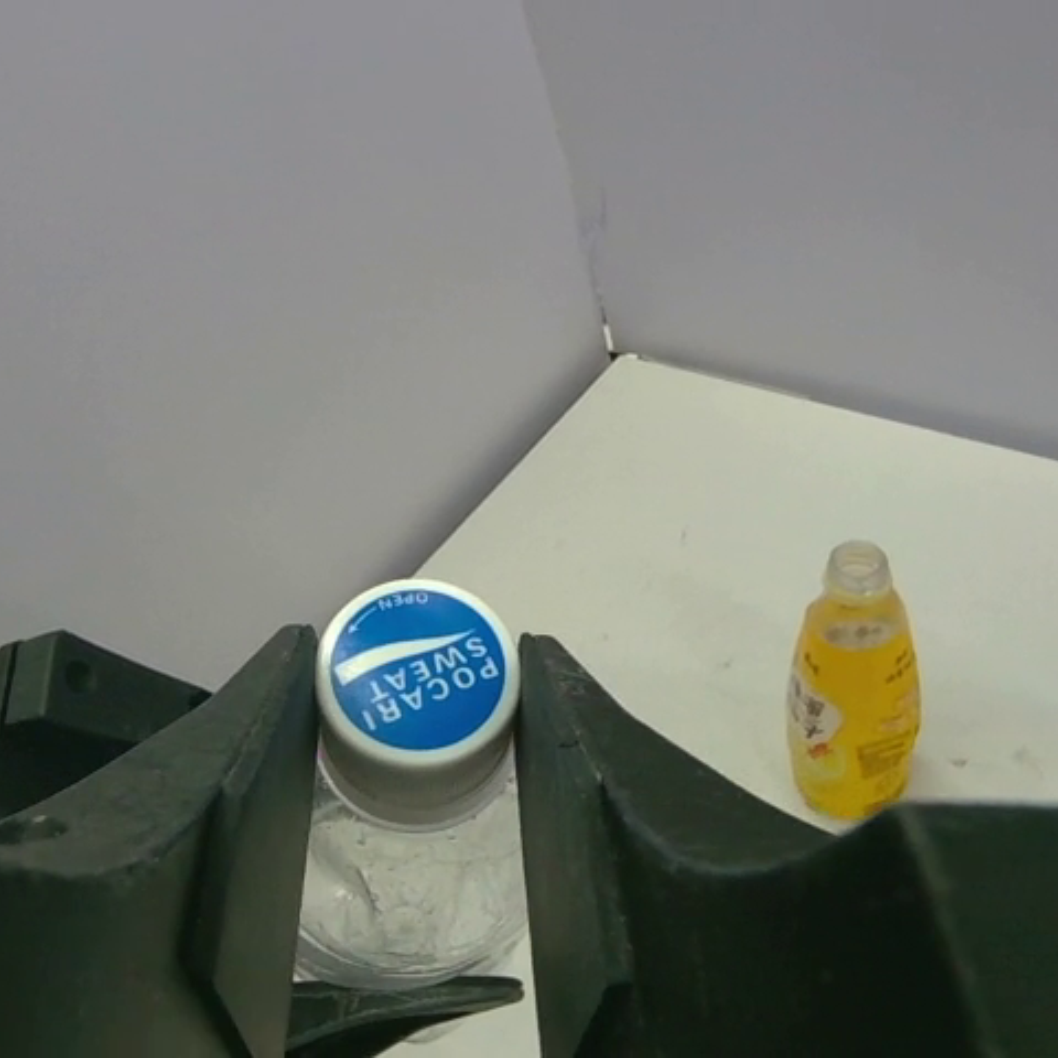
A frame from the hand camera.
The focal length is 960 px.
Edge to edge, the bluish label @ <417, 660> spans 2.4cm.
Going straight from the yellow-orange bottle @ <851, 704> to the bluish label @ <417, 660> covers 44.9cm.
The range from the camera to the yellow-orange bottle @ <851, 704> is 51.3cm.
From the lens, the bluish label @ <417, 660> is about 13.4cm away.
